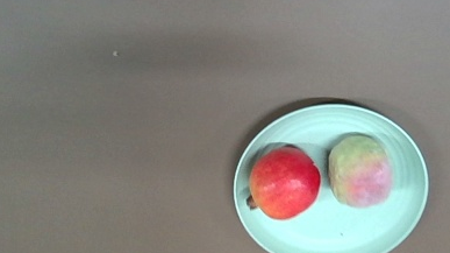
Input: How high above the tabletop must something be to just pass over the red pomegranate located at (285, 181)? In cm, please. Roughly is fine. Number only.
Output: 8
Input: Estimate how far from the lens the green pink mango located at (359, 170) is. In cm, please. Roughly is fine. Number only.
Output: 46
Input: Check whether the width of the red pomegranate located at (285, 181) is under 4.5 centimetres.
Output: No
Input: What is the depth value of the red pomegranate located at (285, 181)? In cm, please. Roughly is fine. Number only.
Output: 46
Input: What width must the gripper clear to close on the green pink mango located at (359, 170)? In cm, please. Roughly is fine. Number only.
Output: 6
